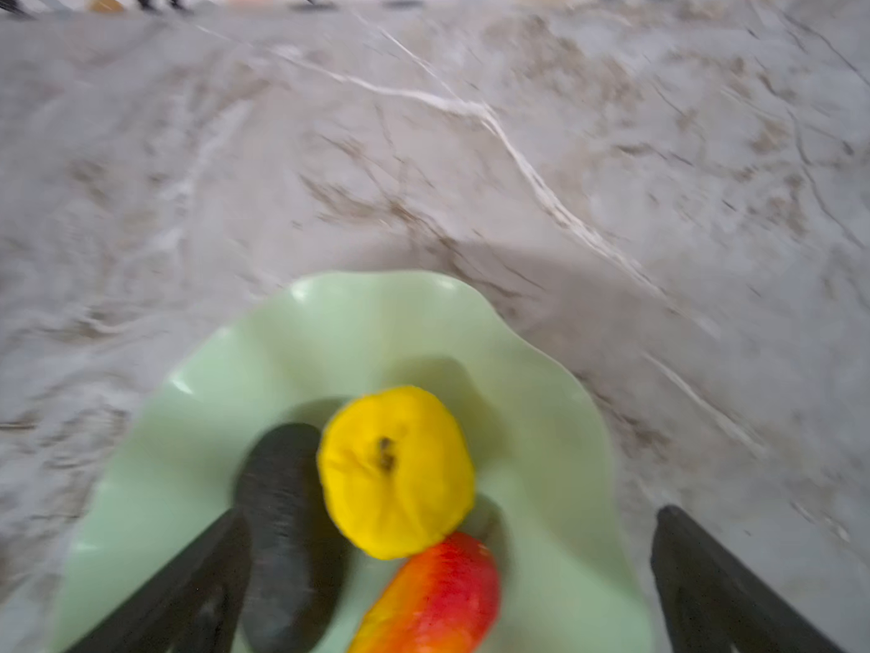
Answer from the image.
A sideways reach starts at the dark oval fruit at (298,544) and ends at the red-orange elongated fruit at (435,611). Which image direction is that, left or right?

right

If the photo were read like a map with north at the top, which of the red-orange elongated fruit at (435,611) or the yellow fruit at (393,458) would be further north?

the yellow fruit

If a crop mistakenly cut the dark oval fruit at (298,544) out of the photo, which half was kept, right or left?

right

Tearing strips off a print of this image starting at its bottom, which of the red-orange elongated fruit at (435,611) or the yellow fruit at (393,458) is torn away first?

the red-orange elongated fruit

